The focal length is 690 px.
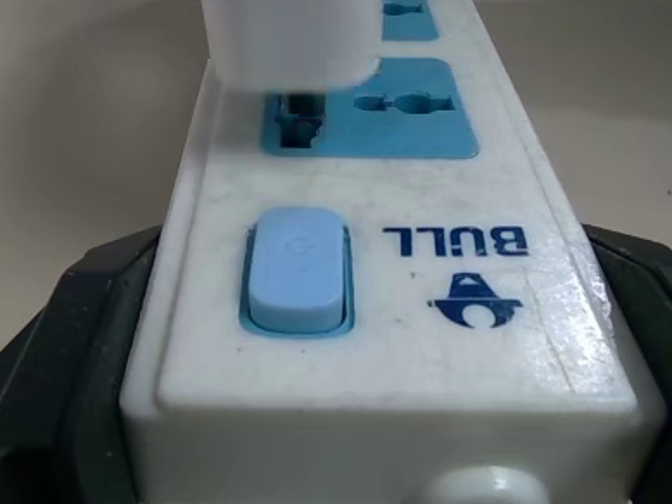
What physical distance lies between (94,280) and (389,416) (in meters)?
0.036

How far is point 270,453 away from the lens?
74 mm

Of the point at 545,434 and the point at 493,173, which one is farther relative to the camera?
the point at 493,173

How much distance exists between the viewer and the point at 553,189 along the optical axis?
0.098 m

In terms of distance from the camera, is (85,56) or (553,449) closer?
(553,449)

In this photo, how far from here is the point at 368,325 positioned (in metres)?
0.078

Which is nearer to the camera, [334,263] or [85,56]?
[334,263]

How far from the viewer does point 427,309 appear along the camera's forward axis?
0.263ft

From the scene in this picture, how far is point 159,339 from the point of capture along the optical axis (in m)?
0.076

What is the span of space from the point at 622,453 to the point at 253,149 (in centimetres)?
6.2

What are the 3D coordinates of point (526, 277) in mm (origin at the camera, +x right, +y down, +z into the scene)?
(23, 3, 84)

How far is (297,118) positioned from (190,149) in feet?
0.056

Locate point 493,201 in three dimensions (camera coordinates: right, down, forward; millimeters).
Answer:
(22, -7, 95)

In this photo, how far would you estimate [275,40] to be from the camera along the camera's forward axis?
0.084 metres

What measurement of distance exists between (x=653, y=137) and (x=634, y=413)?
130 millimetres

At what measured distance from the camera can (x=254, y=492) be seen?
0.257 ft

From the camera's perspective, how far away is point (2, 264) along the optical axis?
12.3 centimetres
